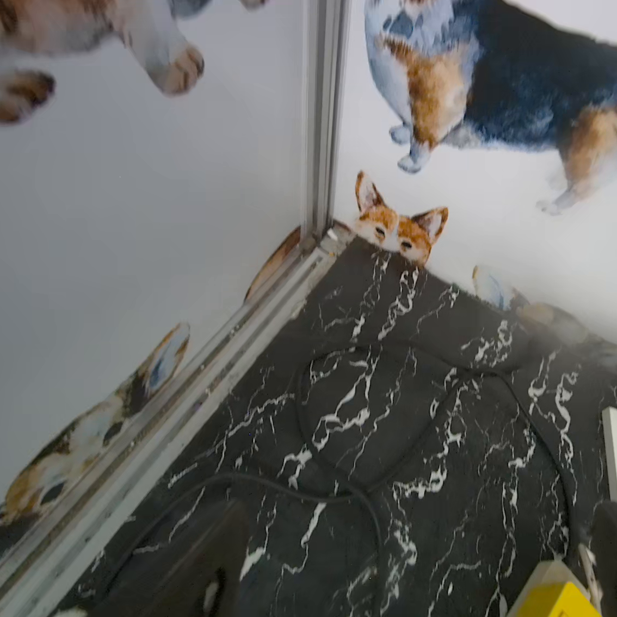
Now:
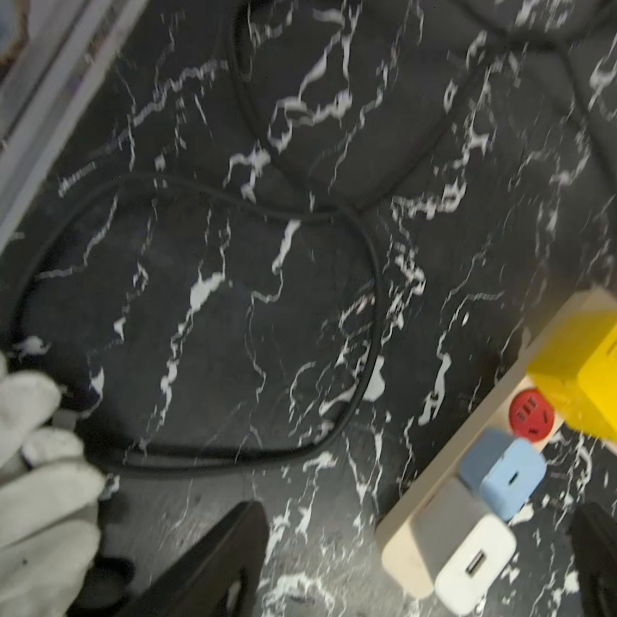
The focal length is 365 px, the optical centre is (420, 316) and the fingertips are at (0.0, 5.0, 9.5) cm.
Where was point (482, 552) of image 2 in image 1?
out of view
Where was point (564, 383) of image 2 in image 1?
out of view
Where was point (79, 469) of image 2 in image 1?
out of view
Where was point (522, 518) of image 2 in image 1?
out of view
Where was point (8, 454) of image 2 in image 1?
out of view
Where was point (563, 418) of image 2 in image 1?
out of view
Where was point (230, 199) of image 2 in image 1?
[280, 487]
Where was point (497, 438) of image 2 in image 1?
out of view
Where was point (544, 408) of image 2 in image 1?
out of view
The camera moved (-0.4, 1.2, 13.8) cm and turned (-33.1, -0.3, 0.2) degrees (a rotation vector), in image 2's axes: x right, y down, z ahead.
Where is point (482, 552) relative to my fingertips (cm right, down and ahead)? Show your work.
In image 1: out of view, so can't triangulate
Depth by eye ~ 19.4 cm
Right of the camera ~ 3.3 cm
Down from the camera ~ 11.8 cm
Offset = (right, down, depth) - fingertips = (3.3, 11.8, 19.4) - (0.0, 5.0, 9.5) = (3.3, 6.8, 9.9) cm
Between the fingers? no
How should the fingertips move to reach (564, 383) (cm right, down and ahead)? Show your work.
In image 1: out of view, so can't triangulate
Depth by eye ~ 22.1 cm
Right of the camera ~ 8.7 cm
Down from the camera ~ 3.8 cm
Offset = (right, down, depth) - fingertips = (8.7, 3.8, 22.1) - (0.0, 5.0, 9.5) = (8.7, -1.2, 12.6) cm
Between the fingers? no
